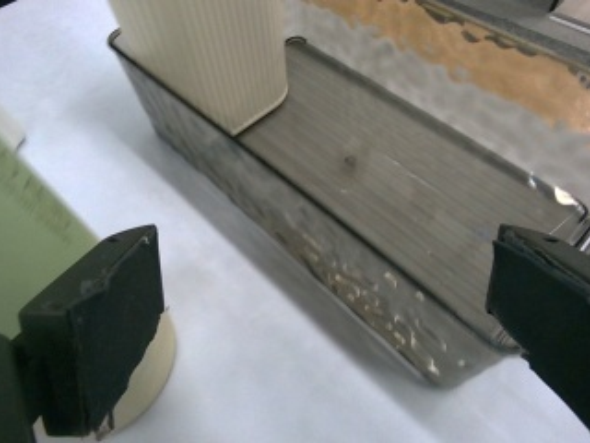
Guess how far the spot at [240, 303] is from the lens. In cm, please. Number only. 22.3
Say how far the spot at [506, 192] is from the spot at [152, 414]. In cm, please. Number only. 23.7
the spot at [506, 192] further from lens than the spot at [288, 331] Yep
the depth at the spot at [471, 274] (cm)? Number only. 22.4
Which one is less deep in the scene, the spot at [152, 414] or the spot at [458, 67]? spot at [152, 414]
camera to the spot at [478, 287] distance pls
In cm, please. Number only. 22.0
